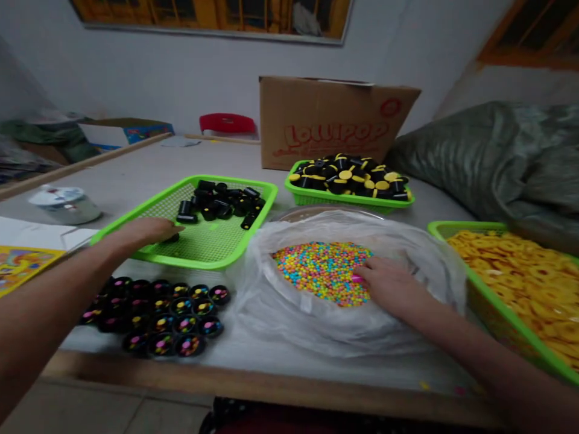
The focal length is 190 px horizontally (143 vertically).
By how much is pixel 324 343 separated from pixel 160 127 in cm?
183.1

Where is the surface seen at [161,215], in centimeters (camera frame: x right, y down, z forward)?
(-29.8, -0.5, 45.4)

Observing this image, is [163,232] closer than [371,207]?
Yes

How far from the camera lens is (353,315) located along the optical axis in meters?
0.250

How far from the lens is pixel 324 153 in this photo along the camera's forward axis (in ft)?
2.365

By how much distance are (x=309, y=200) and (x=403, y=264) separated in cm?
31.1

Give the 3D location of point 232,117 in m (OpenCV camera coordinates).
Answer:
(-0.453, -1.055, 1.546)

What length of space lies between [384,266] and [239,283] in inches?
9.55

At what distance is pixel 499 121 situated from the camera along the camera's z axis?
574 mm

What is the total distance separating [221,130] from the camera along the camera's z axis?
1593 millimetres

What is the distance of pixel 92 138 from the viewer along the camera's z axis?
1353 millimetres

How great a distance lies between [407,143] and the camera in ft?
2.713

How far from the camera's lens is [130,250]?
27.9 cm

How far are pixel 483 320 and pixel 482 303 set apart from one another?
51mm

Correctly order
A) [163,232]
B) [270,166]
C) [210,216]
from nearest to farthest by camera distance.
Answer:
1. [163,232]
2. [210,216]
3. [270,166]

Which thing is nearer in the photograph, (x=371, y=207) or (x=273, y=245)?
(x=273, y=245)

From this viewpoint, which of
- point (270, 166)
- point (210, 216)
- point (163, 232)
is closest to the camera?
point (163, 232)

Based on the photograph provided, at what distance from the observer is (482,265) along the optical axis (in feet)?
1.292

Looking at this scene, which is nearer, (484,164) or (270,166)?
(484,164)

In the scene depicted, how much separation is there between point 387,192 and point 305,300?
1.314ft

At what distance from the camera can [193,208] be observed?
50.6 centimetres

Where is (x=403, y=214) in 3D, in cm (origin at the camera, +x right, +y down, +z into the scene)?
(32.8, -1.1, 55.6)

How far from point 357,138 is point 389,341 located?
712 millimetres
